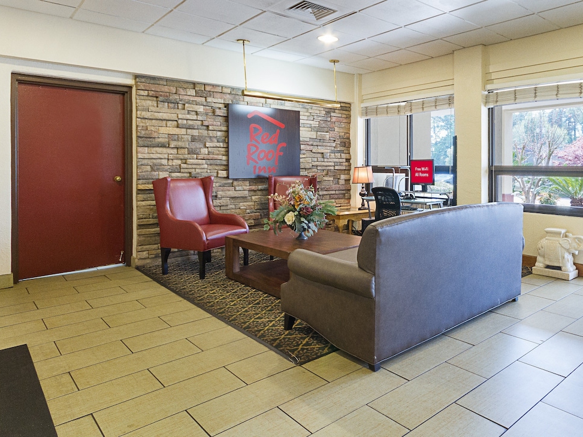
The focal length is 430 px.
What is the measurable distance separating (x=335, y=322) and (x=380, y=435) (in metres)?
0.80

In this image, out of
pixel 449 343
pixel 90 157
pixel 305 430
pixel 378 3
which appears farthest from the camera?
pixel 90 157

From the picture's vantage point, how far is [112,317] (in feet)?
11.1

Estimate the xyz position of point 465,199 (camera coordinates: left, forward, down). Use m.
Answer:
(-2.17, 5.44, -0.24)

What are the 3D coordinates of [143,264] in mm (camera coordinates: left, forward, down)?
(1721, 5053, 540)

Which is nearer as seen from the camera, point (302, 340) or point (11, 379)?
point (11, 379)

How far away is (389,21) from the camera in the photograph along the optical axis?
14.2 feet

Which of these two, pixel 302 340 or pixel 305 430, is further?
pixel 302 340

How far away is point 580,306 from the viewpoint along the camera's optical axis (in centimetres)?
358

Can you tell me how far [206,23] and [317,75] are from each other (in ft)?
7.62

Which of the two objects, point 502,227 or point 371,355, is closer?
point 371,355

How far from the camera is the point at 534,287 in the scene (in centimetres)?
415

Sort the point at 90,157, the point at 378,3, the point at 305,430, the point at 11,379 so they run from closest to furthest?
the point at 305,430
the point at 11,379
the point at 378,3
the point at 90,157

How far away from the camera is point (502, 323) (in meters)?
3.18

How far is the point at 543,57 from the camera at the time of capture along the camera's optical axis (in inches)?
185

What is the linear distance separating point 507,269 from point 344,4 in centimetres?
267

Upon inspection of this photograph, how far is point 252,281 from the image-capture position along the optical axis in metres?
4.08

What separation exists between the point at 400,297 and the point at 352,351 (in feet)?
1.38

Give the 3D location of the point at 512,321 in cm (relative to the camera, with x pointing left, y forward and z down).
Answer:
(-164, 323, 76)

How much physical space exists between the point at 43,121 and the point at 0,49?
28.6 inches

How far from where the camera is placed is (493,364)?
253 centimetres

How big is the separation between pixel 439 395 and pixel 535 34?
4318mm

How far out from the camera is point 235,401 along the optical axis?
85.0 inches
